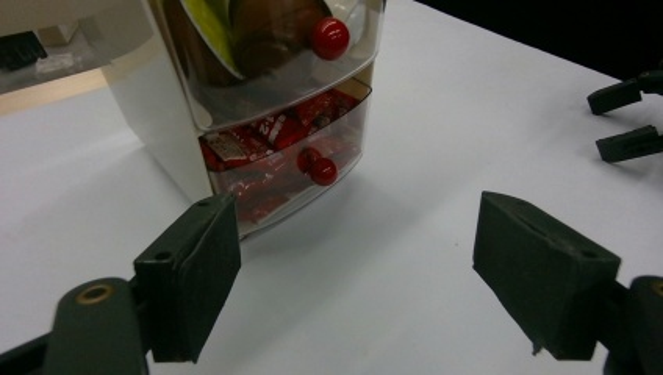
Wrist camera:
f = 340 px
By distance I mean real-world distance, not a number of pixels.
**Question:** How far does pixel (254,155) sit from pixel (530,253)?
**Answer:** 140 mm

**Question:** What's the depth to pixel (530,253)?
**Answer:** 75 mm

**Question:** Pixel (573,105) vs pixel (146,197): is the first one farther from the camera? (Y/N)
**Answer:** Y

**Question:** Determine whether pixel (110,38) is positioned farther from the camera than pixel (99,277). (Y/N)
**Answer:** N

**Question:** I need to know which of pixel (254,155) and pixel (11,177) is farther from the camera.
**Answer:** pixel (11,177)

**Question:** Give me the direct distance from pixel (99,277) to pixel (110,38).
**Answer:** 145 mm

